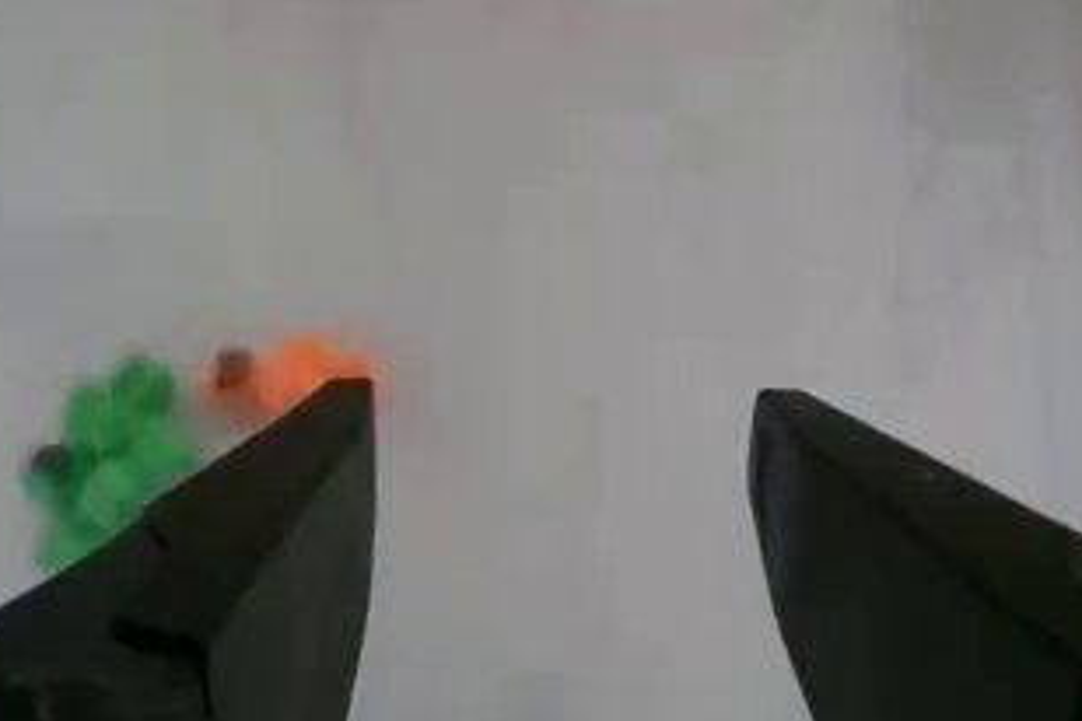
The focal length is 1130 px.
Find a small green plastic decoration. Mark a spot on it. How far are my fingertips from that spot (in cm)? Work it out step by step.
Where the fingertips would meet: at (568, 429), depth: about 10.9 cm
Small green plastic decoration: at (120, 456), depth: about 22.2 cm
Ahead = object depth - fingertip depth = 22.2 - 10.9 = 11.3 cm
Right of the fingertips: about -7.7 cm
Down from the fingertips: about 2.5 cm
Distance = sqrt(ahead^2 + right^2 + down^2) = sqrt(11.3^2 + (-7.7)^2 + 2.5^2) = 13.9 cm
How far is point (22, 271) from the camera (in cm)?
25.3
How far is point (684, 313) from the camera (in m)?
0.226
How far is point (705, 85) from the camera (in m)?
0.258
